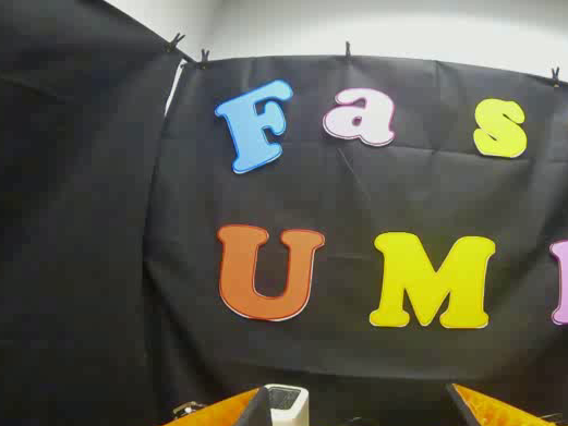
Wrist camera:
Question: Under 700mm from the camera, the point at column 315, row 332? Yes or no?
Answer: No.

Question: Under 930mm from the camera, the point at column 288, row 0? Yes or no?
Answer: No.

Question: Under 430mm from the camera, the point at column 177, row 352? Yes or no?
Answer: No.

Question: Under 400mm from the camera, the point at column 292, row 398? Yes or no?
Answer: No.

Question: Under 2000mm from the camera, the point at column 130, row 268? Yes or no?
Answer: Yes.

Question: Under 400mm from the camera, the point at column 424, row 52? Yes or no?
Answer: No.

